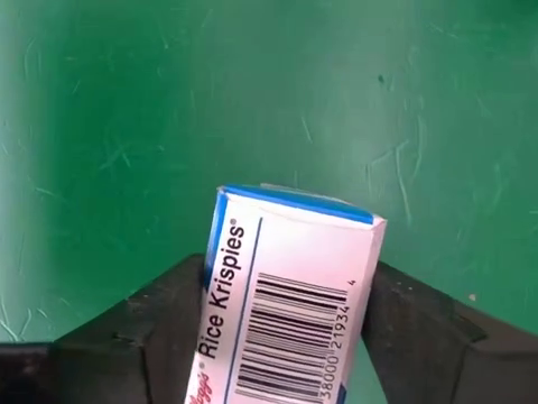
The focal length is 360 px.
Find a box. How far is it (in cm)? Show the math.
Pixel: (290, 262)
Endpoints: (205, 290), (362, 319)
Size in the image = √((362 - 205)² + (319 - 290)²) = 160 px
Real size ≈ 3.8 cm
Distance from the camera = focal length · real size / size in the image = 360 · 3.8 / 160 = 8.6 cm
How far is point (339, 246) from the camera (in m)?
0.081
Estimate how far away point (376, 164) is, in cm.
20.1
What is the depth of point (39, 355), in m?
0.035
